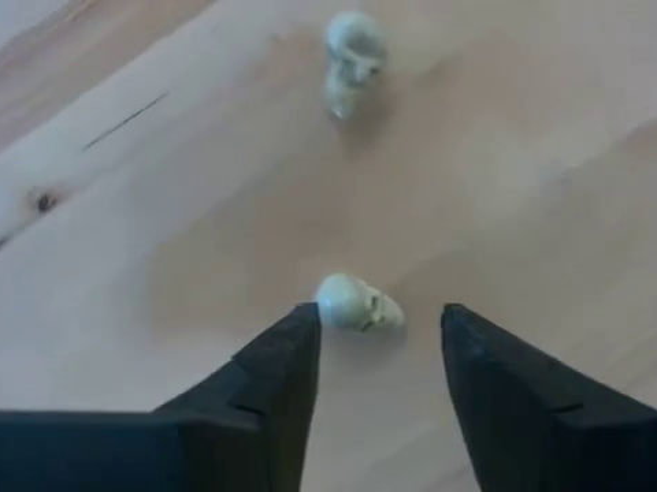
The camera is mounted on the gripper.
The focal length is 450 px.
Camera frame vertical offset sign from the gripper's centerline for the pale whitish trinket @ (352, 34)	up
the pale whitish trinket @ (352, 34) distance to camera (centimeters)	11
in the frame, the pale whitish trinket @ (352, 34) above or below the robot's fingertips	above
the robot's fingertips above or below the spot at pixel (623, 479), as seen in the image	above
